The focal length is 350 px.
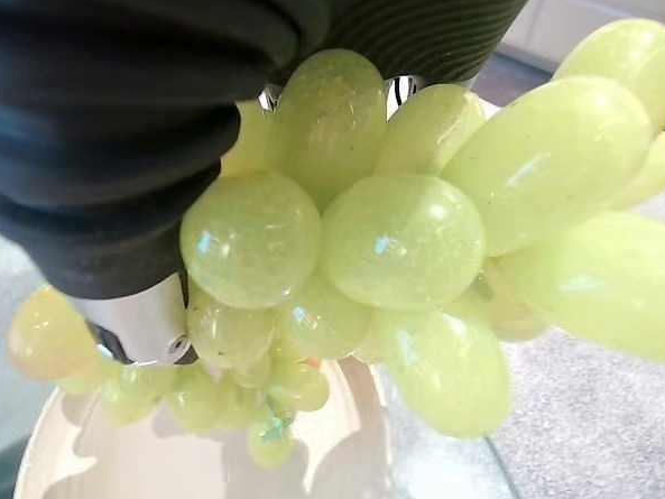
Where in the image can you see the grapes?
[393, 237]

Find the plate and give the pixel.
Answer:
[145, 473]

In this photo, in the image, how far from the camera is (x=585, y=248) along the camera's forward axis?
0.233 feet

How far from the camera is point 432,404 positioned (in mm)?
77

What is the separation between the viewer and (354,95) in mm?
75

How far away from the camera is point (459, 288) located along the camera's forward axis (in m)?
0.076

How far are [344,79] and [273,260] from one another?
39 millimetres

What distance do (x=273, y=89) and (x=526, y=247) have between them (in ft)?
0.211

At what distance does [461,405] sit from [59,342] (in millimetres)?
103

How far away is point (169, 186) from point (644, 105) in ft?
0.295

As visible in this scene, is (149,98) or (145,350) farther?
(145,350)

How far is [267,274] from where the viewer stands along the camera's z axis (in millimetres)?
71

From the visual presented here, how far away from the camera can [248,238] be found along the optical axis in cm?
6.7

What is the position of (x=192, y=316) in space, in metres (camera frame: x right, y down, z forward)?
(-0.034, 0.016, 0.085)

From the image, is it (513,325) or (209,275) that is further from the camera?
(513,325)

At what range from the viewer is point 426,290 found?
75 millimetres

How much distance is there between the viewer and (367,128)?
0.078 m

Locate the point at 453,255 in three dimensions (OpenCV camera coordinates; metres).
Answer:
(0.024, 0.001, 0.071)
